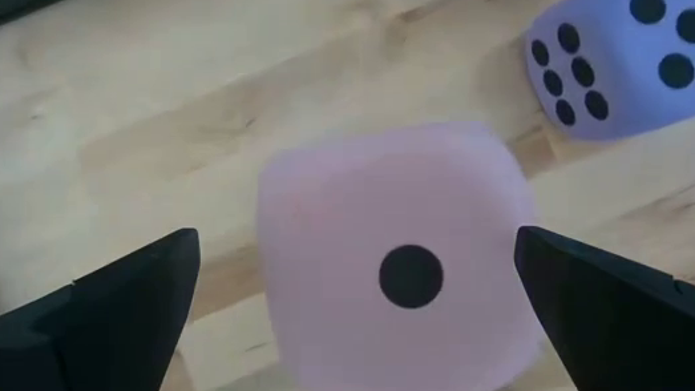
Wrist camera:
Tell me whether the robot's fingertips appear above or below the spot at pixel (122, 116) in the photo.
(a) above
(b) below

b

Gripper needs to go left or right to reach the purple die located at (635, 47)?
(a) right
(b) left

a

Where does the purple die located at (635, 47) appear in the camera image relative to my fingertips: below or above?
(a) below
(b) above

b

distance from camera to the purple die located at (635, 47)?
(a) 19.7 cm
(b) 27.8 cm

a

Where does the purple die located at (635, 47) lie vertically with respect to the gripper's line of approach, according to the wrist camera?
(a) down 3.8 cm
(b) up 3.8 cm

b

